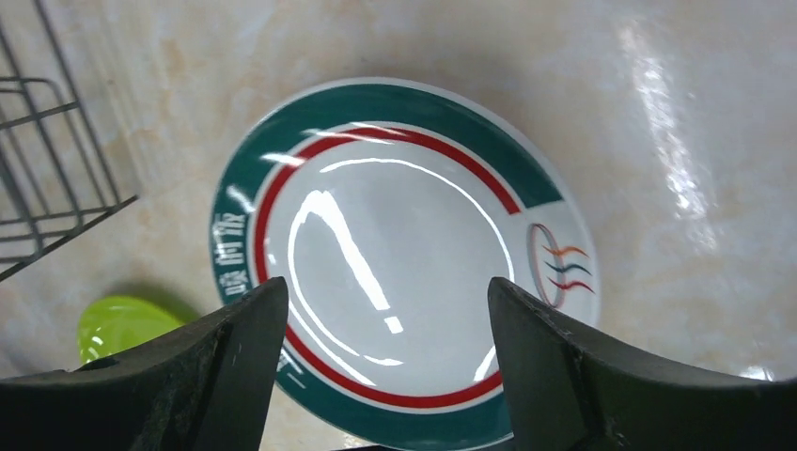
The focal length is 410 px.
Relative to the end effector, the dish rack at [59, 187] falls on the left.
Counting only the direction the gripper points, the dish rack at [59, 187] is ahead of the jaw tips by 0.133m.
